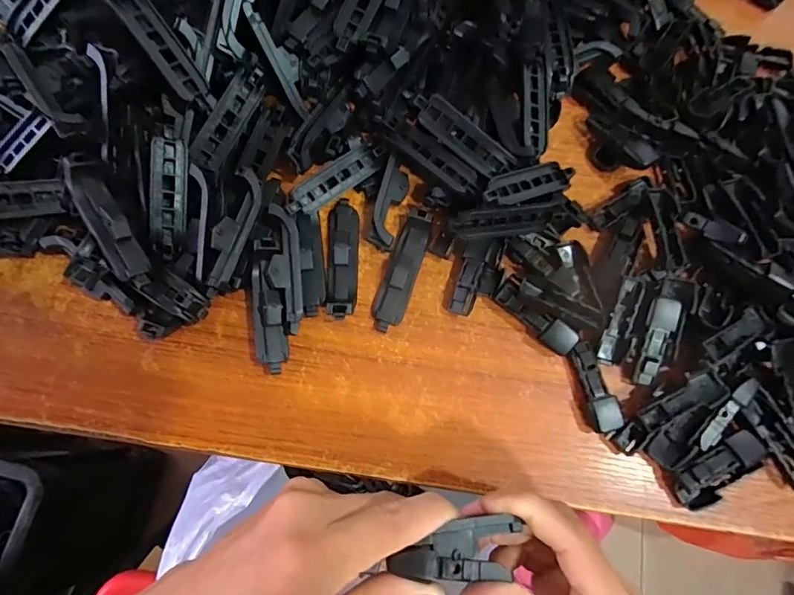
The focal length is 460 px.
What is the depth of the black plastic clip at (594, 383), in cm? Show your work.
Edges: (580, 341), (610, 433)
Real span ≈ 5.5 cm
Apparent span = √((610 − 580)² + (433 − 341)²) = 97 px
Depth = focal length × real span / apparent span = 460 × 5.5 / 97 = 26.1 cm
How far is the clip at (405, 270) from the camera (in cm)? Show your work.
Edges: (424, 210), (380, 331)
Real span ≈ 7.7 cm
Apparent span = √((424 − 380)² + (331 − 210)²) = 129 px
Depth = focal length × real span / apparent span = 460 × 7.7 / 129 = 27.5 cm
